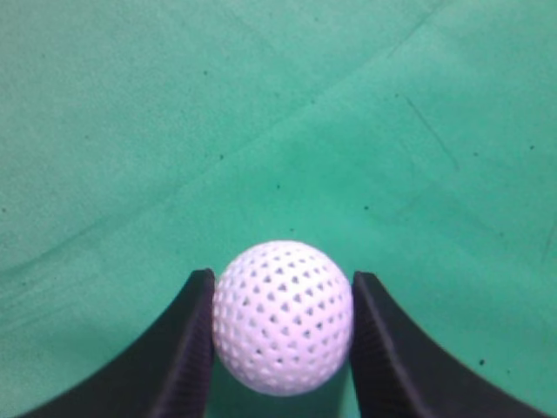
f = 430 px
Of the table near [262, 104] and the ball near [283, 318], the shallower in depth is the ball.
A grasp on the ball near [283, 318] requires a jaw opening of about 3.4 centimeters.
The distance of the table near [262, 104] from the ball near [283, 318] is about 7.4 centimeters.
